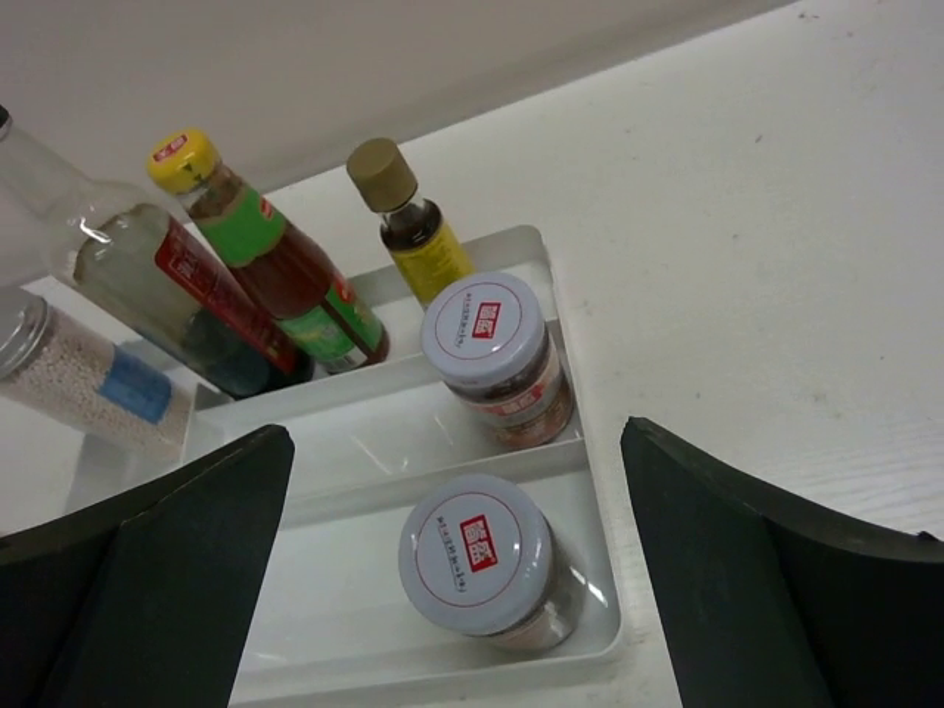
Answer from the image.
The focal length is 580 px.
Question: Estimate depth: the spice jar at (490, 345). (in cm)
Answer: 27.4 centimeters.

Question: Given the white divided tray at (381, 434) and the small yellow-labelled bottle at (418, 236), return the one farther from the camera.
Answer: The white divided tray.

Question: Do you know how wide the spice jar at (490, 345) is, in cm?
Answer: 5.7 centimeters.

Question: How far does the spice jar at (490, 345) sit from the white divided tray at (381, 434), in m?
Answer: 0.142 meters.

